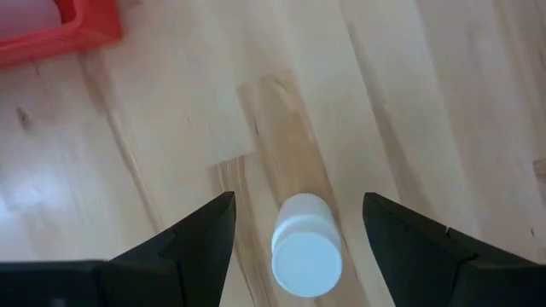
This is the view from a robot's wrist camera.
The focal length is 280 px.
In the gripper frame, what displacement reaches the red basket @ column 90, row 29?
124 millimetres left / 71 millimetres up / 87 millimetres forward
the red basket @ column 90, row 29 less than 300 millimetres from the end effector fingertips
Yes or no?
yes
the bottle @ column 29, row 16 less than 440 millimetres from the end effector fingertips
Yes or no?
yes
